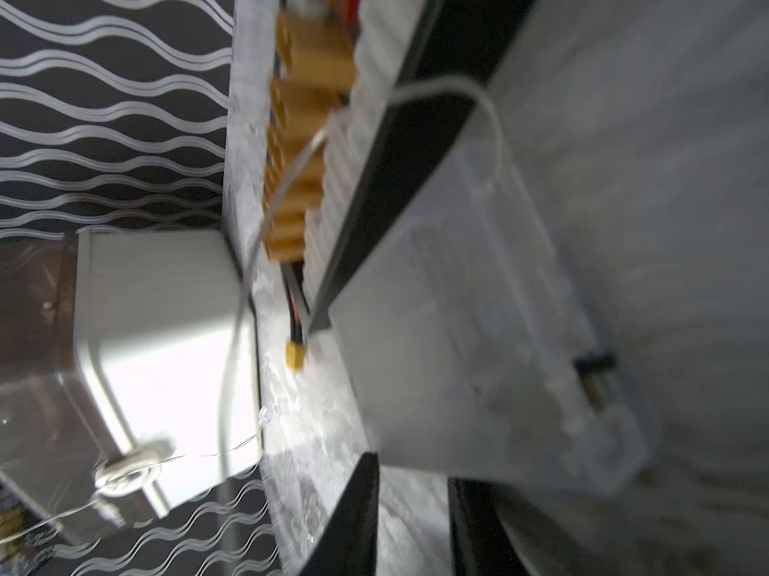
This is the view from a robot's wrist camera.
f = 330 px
With the gripper as reference, the yellow plug sits to the left.
The fingertips would come level with the yellow plug after a forward move of 4.1 inches.
